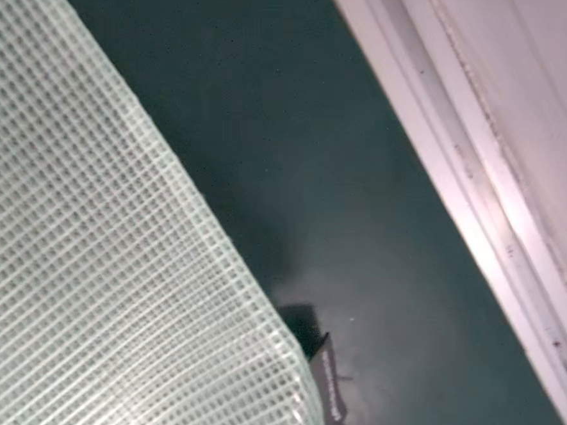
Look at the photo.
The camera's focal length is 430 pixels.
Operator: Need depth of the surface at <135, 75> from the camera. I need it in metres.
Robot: Approx. 0.114 m.
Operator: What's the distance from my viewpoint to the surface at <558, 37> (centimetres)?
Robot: Approx. 14.5 cm.
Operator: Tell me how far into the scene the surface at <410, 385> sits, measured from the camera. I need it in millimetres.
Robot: Approx. 160 mm.
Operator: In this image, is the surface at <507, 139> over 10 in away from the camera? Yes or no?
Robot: No.
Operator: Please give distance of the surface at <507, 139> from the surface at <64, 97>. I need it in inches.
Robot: Approx. 5.5 in.
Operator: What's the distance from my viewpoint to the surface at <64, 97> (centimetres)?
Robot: Approx. 10.9 cm.
